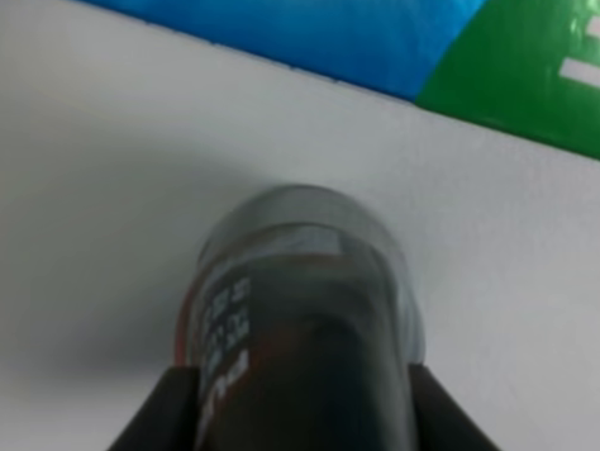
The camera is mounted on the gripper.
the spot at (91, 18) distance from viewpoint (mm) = 153
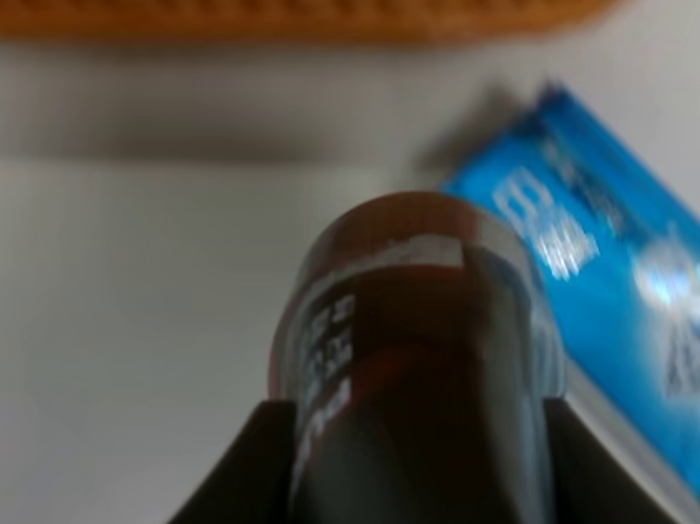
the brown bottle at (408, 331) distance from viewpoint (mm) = 95
